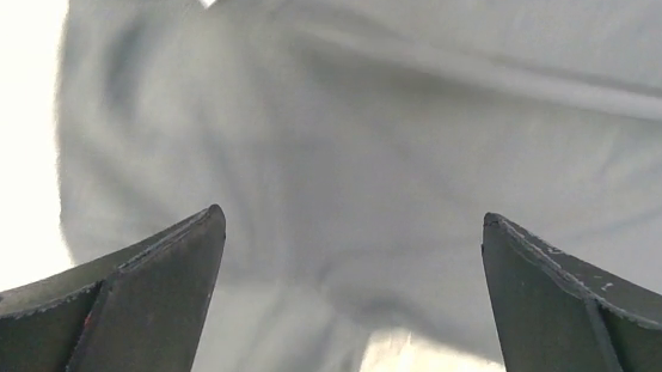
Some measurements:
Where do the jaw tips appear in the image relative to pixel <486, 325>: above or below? In the image, the jaw tips are above pixel <486, 325>.
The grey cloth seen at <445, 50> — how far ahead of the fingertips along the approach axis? Approx. 147 mm.
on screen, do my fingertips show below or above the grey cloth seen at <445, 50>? The fingertips appear below the grey cloth seen at <445, 50> in the shot.
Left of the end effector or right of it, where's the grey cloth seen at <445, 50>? Confirmed: right.
